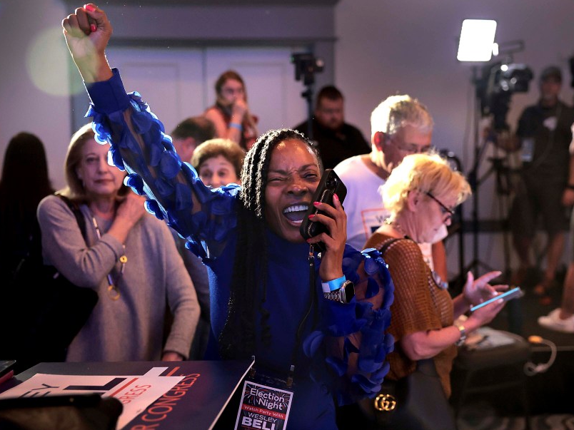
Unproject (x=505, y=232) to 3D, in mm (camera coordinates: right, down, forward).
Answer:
(1995, 156, 5441)

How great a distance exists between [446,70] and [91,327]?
477 centimetres

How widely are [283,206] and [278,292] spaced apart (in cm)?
18

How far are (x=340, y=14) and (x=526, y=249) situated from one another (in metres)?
2.76

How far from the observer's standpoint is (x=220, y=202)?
135 centimetres

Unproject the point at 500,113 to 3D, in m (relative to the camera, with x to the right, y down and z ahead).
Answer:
(1.73, -0.82, 4.82)

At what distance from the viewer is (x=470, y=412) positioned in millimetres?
3291

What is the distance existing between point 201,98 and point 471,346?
3343 millimetres

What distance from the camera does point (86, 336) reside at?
72.5 inches

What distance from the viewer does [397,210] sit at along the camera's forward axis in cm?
190

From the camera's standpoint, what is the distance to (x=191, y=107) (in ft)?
17.1

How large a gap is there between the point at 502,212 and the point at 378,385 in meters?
4.91

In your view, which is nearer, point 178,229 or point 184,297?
point 178,229

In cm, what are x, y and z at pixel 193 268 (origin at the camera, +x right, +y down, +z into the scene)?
(-35, 20, 226)

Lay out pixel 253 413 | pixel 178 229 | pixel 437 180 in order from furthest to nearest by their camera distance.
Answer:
pixel 437 180, pixel 178 229, pixel 253 413

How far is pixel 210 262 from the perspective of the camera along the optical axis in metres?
1.32

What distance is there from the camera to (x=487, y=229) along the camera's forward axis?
5812mm

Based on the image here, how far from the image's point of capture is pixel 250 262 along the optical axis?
1.28 metres

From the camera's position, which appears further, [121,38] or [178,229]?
[121,38]

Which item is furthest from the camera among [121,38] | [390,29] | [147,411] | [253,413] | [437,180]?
[390,29]

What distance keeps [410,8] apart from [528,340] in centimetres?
336

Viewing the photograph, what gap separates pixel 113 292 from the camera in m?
1.89

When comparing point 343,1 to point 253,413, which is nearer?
point 253,413
